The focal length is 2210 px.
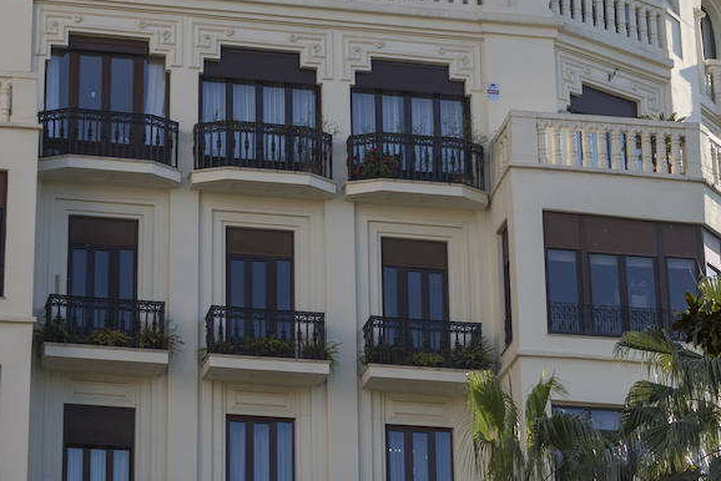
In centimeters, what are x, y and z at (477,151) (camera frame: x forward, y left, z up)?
(3544, -186, 143)

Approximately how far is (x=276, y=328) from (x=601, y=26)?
8.33 metres

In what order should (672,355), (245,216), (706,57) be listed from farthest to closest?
(706,57) > (245,216) > (672,355)

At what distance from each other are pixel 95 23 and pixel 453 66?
5898mm

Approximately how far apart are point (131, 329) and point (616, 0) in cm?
1072

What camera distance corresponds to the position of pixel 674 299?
34233 mm

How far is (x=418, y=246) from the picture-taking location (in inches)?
1382

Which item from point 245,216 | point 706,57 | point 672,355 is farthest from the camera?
point 706,57

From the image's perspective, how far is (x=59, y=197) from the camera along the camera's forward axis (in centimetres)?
3367

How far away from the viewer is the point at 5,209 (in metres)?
32.0

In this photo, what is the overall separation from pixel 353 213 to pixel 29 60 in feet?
18.5

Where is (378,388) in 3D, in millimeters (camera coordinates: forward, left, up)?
(33784, -271, -2251)

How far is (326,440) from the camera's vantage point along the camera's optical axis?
3349cm

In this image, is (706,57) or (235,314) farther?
(706,57)

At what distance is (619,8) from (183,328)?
9966 millimetres

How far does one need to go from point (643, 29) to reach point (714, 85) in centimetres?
254

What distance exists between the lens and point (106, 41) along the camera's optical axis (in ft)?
114

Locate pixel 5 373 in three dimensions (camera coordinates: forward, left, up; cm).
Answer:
(3120, 504, -189)

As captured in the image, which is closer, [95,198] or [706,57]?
[95,198]

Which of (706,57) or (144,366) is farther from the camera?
(706,57)

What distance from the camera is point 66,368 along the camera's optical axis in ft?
107

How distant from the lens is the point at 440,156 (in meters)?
35.2

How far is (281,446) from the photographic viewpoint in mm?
33453
